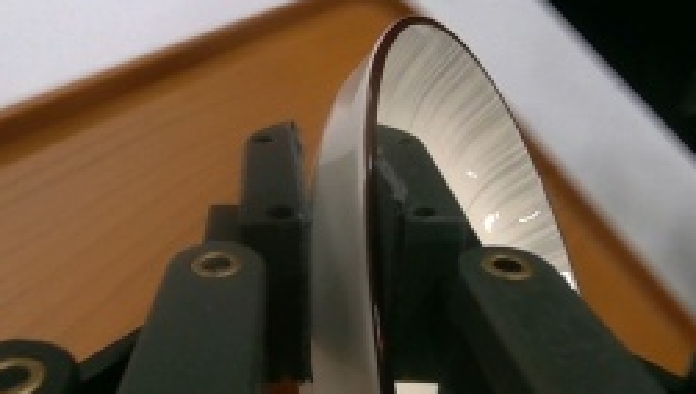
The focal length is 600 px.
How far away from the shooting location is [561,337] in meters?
0.066

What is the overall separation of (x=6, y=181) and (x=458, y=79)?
5.28 inches

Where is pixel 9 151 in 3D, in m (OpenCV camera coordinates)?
(-0.090, -0.012, 0.151)

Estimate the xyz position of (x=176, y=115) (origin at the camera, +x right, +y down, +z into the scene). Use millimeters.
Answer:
(-56, -27, 191)

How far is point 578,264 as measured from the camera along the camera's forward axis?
291 millimetres

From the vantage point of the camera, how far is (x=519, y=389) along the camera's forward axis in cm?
6.1

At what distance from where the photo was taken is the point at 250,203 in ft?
0.294

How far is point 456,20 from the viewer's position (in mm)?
352

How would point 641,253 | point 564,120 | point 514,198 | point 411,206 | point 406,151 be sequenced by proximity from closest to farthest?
point 411,206 < point 406,151 < point 514,198 < point 641,253 < point 564,120

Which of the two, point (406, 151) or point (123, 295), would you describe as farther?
point (123, 295)

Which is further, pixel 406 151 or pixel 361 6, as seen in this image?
pixel 361 6

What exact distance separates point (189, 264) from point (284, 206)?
19 millimetres

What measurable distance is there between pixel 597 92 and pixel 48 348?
0.419 m

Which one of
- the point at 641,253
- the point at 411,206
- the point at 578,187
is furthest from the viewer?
the point at 641,253

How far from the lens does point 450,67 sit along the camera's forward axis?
0.617 ft

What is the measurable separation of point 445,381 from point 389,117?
103mm

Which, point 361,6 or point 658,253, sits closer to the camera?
point 361,6

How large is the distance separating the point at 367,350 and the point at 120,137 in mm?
123

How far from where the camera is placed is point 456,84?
19.2cm

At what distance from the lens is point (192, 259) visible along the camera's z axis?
0.077 m

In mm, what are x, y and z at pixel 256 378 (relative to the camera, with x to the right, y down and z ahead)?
(-9, 18, 58)

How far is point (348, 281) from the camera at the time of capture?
8.8 cm

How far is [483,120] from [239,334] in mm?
154
